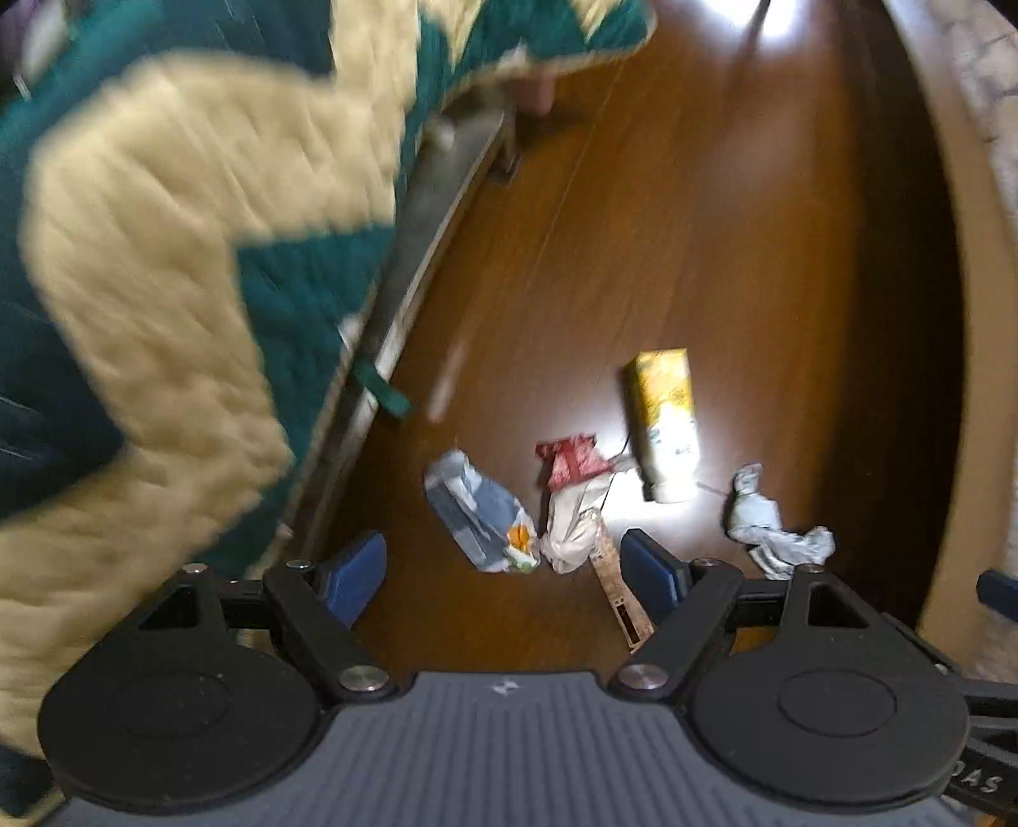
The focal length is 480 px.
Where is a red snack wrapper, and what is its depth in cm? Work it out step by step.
Pixel: (578, 460)
Endpoints: (567, 438), (581, 481)
Span in pixels = √((581 − 567)² + (481 − 438)²) = 45 px
Physical span ≈ 3.9 cm
Depth = focal length × physical span ÷ span in pixels = 480 × 3.9 ÷ 45 = 41.6 cm
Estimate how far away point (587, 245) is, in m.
0.454
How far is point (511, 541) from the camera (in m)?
0.399
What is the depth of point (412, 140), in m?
0.223
